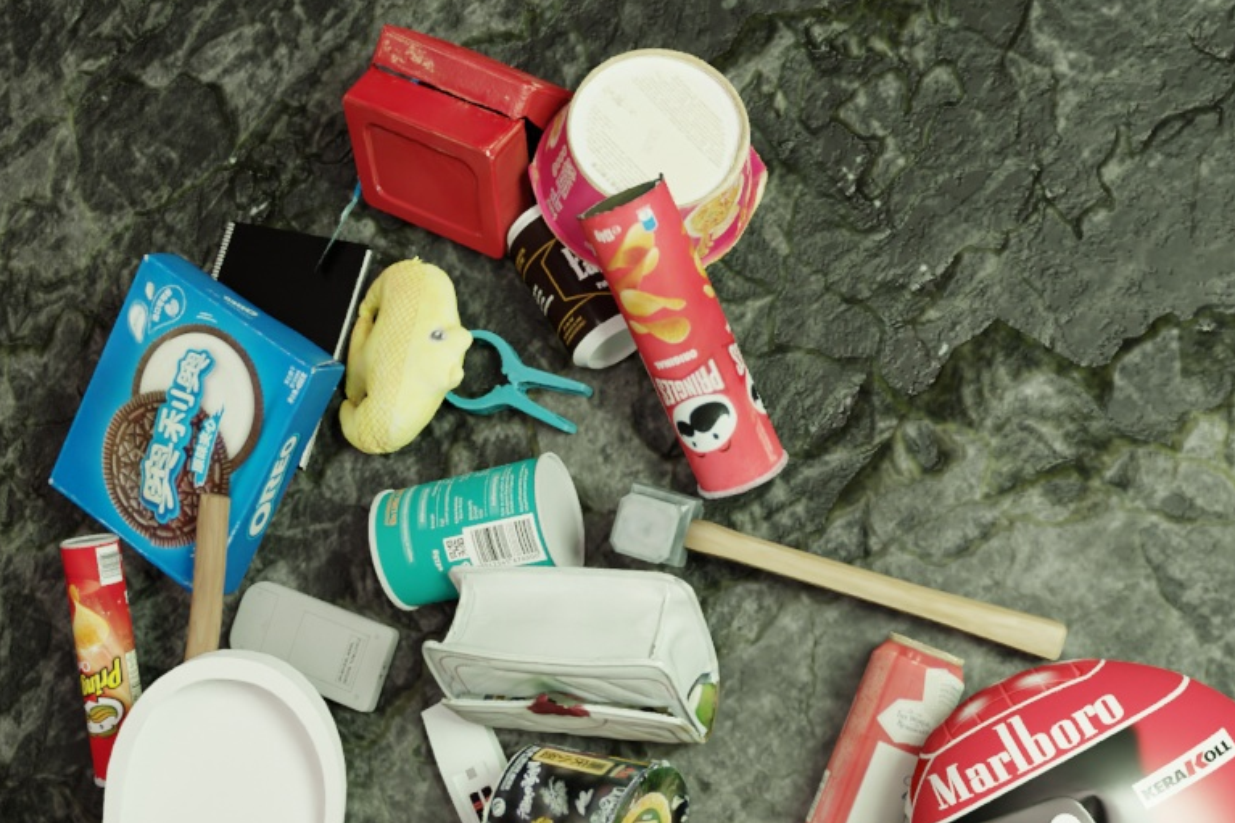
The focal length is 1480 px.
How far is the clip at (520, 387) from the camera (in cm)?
122.4
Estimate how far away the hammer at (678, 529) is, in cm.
106.9
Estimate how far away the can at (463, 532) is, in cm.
117.5
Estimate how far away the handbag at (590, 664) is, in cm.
111.1
